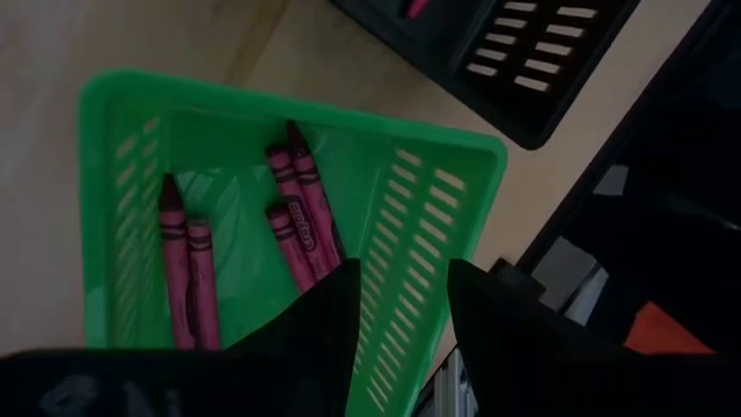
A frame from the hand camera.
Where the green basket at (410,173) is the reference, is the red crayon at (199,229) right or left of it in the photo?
Left.
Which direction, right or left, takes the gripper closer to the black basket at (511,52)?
Right.
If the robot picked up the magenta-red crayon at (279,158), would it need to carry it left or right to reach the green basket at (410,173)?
Right.
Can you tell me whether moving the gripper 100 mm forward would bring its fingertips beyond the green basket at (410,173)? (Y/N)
Y.
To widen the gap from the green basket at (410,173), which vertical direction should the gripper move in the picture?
Down.
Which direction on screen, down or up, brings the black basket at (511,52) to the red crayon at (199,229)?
Down.
